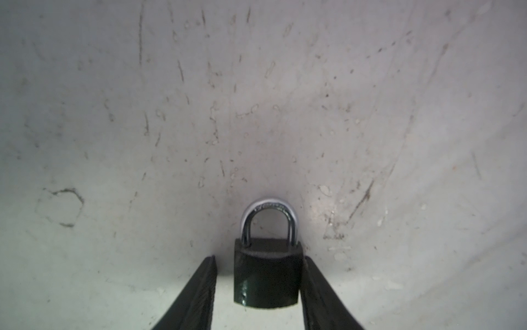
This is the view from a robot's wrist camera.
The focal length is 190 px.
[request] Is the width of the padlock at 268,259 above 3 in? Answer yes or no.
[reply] no
